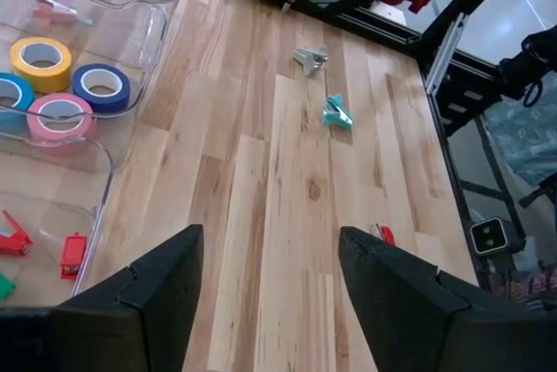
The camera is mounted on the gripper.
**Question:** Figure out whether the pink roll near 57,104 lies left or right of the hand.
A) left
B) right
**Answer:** A)

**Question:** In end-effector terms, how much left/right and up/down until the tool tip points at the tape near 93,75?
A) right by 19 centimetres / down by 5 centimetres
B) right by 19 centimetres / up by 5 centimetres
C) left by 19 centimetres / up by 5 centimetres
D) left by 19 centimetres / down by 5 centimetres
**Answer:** C)

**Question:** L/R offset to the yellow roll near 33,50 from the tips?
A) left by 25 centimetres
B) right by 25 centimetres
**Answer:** A)

